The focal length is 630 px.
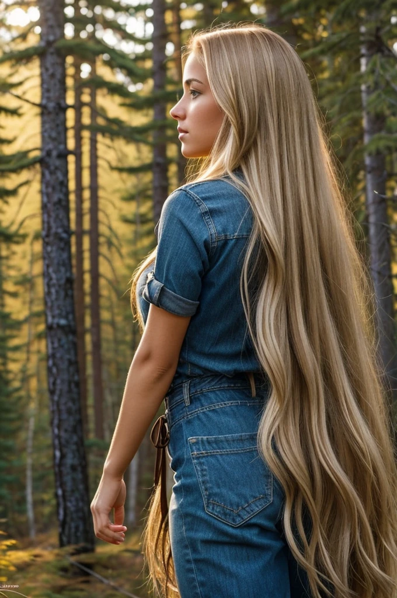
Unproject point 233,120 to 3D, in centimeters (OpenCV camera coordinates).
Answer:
(11, -55, 194)

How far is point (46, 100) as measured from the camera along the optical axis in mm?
8188

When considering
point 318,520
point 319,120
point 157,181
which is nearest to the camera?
point 318,520

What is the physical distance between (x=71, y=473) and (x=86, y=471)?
227mm

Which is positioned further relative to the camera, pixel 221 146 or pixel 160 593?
pixel 160 593

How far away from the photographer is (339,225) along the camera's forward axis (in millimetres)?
2051

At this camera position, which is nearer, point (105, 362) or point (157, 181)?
point (157, 181)

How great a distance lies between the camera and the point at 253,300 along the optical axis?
189 cm

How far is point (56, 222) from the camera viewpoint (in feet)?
27.0

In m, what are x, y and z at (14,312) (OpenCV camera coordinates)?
(-6.70, 0.48, 22.89)

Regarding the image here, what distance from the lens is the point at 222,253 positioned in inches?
71.9

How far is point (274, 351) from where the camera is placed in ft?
6.04

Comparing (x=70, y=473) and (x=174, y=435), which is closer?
(x=174, y=435)

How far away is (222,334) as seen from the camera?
1875mm

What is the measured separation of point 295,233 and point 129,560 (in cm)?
840

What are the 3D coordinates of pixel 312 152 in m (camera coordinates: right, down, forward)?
(0.37, -0.47, 2.04)

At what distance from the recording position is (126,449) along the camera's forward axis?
1.85m

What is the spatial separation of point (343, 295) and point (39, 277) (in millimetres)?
33268

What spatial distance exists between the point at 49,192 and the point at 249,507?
23.3ft

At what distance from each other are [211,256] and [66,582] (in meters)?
4.68

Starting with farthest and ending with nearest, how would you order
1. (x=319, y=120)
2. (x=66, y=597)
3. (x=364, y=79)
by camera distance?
(x=364, y=79)
(x=66, y=597)
(x=319, y=120)

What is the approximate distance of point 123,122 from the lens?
14.1 meters

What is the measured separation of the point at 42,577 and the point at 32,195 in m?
34.0
